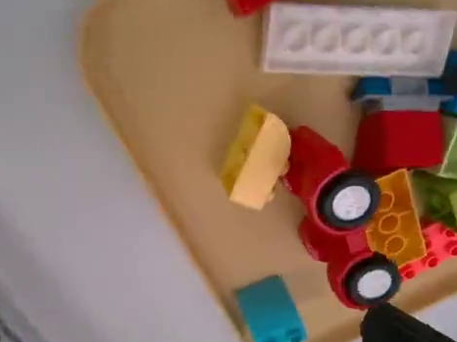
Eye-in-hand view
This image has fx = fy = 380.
Q: how far are the fingertips from the studded white block at 357,40? 0.177 m
